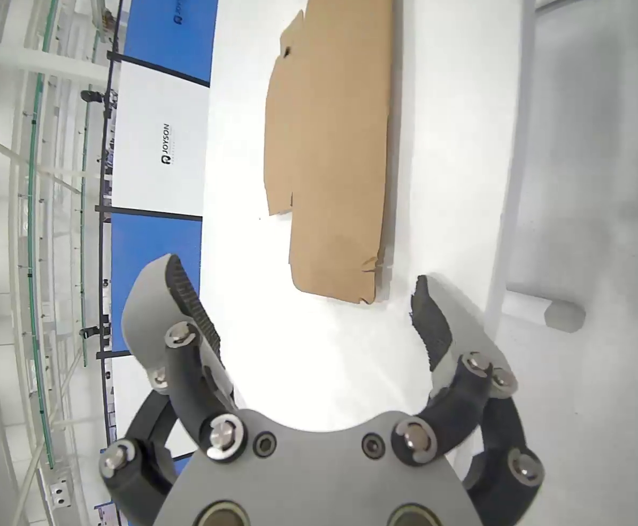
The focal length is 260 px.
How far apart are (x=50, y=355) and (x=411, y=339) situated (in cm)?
615.4

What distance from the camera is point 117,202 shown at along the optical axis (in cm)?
227.9

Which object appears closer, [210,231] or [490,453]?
[490,453]

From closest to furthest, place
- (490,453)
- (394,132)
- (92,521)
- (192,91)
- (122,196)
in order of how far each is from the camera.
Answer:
(490,453) < (394,132) < (122,196) < (192,91) < (92,521)

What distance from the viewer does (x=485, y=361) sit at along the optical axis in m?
0.08

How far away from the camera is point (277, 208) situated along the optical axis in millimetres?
233

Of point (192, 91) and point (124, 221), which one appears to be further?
point (192, 91)

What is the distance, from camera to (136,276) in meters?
2.42

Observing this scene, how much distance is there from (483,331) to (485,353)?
10 mm

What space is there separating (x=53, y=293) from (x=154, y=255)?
318.4 cm

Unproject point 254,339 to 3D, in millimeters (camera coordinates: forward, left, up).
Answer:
(286, 72, -87)

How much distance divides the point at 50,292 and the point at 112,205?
3.24 metres

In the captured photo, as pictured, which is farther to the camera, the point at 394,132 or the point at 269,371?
the point at 269,371

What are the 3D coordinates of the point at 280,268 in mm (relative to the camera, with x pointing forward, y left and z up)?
(240, 36, -5)

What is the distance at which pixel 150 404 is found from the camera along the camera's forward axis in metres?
0.08

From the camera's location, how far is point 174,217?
2550mm

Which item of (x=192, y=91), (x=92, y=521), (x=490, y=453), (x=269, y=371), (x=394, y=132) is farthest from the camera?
(x=92, y=521)

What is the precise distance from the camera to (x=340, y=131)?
0.525 ft

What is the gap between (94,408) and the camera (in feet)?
13.62

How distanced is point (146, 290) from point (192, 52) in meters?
3.51

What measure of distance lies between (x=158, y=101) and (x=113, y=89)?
45.3cm

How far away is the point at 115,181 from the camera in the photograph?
2260 mm

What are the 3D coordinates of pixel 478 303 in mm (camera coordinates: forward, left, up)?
(105, -66, -17)
